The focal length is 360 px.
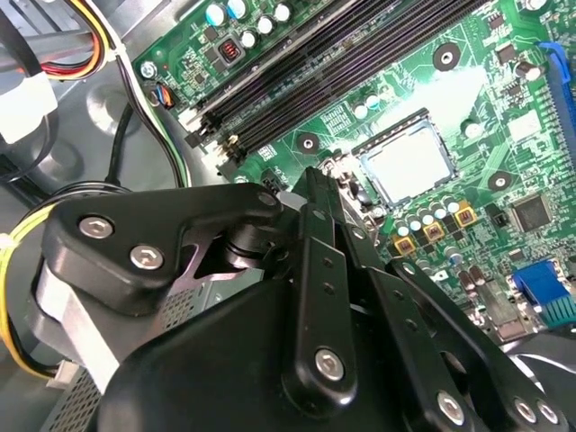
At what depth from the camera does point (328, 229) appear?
0.380 ft

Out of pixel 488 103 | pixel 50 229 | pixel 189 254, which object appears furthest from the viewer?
pixel 488 103

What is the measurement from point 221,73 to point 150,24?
41 mm

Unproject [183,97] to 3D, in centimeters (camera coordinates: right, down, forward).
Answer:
(-5.2, -5.8, 17.8)

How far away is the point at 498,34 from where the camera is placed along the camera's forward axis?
0.511 ft

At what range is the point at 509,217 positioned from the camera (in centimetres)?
20.4

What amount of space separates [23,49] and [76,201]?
0.217 feet

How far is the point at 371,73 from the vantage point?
16.3 centimetres

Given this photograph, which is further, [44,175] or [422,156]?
[44,175]

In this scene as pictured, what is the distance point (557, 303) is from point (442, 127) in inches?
4.86

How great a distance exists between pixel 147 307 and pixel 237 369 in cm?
2.5

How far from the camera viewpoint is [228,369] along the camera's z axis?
0.06 m

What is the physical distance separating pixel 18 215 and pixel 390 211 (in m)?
0.22

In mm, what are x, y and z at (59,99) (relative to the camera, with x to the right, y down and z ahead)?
(-122, -62, 189)

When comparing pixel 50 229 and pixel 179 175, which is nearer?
pixel 50 229

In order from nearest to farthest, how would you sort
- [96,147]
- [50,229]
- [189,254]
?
1. [50,229]
2. [189,254]
3. [96,147]

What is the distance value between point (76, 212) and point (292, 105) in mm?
121

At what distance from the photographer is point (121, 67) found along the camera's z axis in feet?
0.53

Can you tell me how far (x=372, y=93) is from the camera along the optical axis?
171 mm

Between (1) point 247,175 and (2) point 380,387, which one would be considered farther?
(1) point 247,175

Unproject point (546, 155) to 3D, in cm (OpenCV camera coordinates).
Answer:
(13.5, -3.1, 18.3)

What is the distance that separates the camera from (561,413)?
83mm

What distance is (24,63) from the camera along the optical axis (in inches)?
4.26
